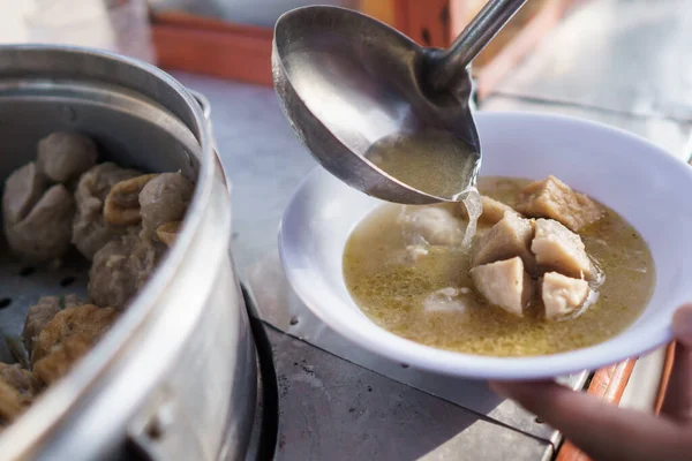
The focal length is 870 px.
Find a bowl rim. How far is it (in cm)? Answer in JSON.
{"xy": [468, 360], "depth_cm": 41.6}
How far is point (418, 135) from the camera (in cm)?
56.8
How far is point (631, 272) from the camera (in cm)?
49.8
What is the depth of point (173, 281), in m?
0.367
